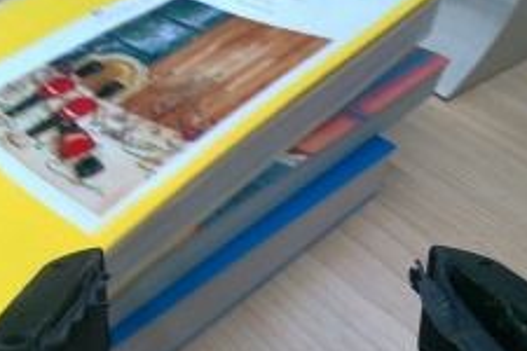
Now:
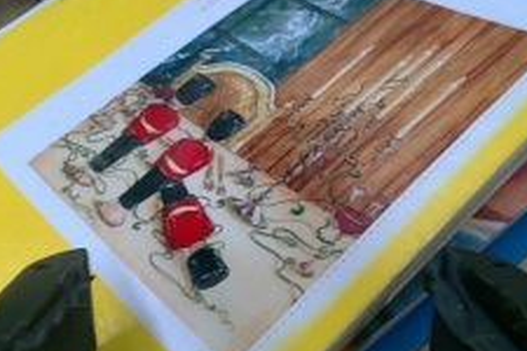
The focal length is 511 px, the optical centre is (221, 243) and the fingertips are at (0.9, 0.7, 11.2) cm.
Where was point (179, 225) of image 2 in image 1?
[69, 143]
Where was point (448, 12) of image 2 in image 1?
[269, 27]
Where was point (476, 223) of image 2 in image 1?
[287, 156]
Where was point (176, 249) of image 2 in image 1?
[67, 157]
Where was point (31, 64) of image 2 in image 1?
out of view
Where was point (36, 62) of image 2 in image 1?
out of view
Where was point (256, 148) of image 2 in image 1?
[131, 101]
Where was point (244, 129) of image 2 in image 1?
[123, 91]
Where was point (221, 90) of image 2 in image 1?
[109, 69]
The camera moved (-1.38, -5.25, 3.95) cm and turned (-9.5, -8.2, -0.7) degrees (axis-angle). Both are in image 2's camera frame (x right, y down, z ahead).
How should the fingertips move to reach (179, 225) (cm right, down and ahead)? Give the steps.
Match in image 1: (69, 143)
Lens distortion: small
With the camera's turn undone = (69, 143) rotated by (9.5, 8.2, 0.7) degrees = (143, 54)
Parallax in y = 54 - 225 = -171 px
Pixels from centre = 54 - 243 = -189 px
Depth = (focal length * move down - pixels from centre * move ahead) / parallax = (511 * (-5.25) - (-189) * 3.95) / (-171) = (-2682.75 - (-746.55)) / (-171) = -1936.2 / (-171) = 11.3 cm
Right of the camera = (x - centre x) * depth / focal length = (179 - 221) * 11.3 / 511 = -0.9 cm
Down from the camera = (y - centre y) * depth / focal length = (225 - 243) * 11.3 / 511 = -0.4 cm
Offset = (right, down, depth) - fingertips = (-0.9, -0.4, 11.3) - (0.9, 0.7, 11.2) = (-1.8, -1.1, 0.1) cm
Between the fingers? yes
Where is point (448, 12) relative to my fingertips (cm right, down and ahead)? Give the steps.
Match in image 1: (269, 27)
Lens distortion: small
With the camera's turn undone = (269, 27) rotated by (9.5, 8.2, 0.7) degrees = (356, -88)
Parallax in y = -88 - 12 = -100 px
Pixels from centre = -88 - 243 = -331 px
Depth = (focal length * move down - pixels from centre * move ahead) / parallax = (511 * (-5.25) - (-331) * 3.95) / (-100) = (-2682.75 - (-1307.45)) / (-100) = -1375.3 / (-100) = 13.8 cm
Right of the camera = (x - centre x) * depth / focal length = (448 - 221) * 13.8 / 511 = 6.1 cm
Down from the camera = (y - centre y) * depth / focal length = (12 - 243) * 13.8 / 511 = -6.2 cm
Offset = (right, down, depth) - fingertips = (6.1, -6.2, 13.8) - (0.9, 0.7, 11.2) = (5.2, -6.9, 2.6) cm
Between the fingers? no
